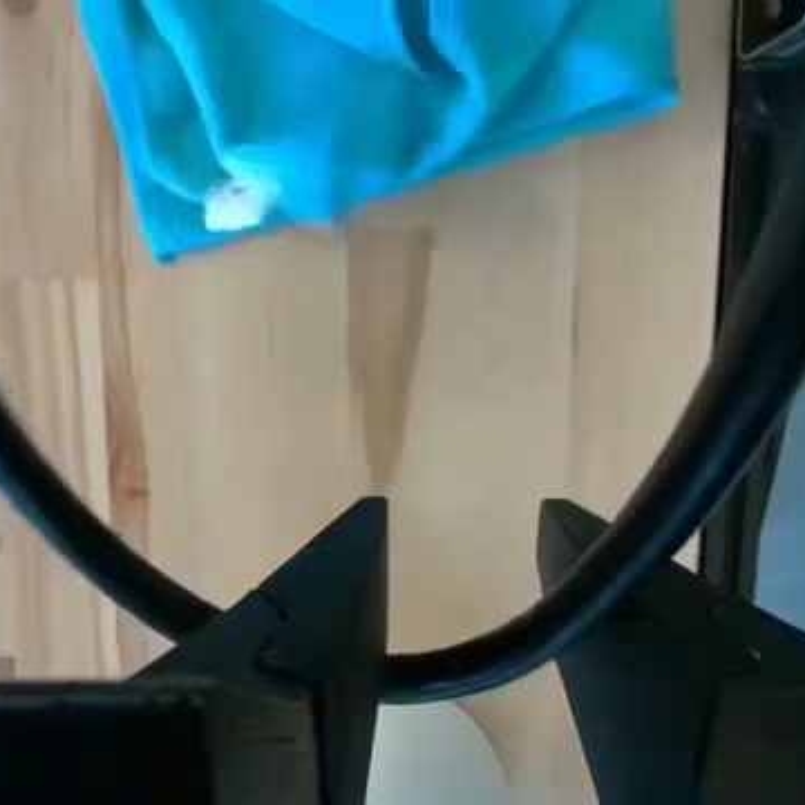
Determine the left-right offset of the blue cloth at <336, 99> from the fingertips.
a. right by 35 mm
b. left by 35 mm
-> b
in the cam frame, jaws up or down toward the blue cloth at <336, 99>
a. up
b. down
-> a
